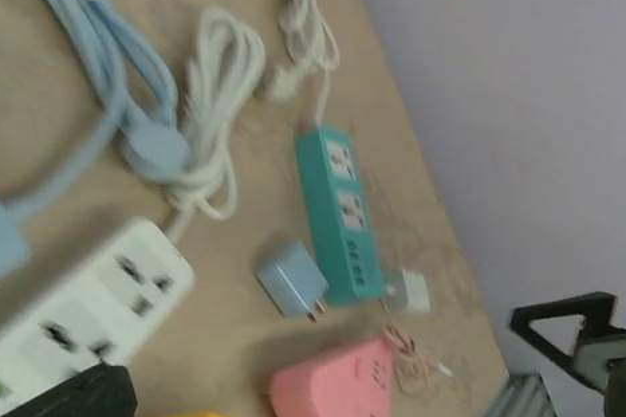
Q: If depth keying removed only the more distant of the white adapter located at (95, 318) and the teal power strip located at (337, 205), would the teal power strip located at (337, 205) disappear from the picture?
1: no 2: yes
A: 2: yes
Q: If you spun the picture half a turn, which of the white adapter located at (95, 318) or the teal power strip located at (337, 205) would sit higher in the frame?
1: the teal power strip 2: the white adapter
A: 2: the white adapter
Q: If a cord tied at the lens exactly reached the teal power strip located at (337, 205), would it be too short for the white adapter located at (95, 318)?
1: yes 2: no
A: 2: no
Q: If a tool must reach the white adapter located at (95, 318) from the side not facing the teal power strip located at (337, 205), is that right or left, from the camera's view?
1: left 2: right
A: 1: left
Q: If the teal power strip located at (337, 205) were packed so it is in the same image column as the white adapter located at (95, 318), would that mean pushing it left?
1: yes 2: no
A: 1: yes
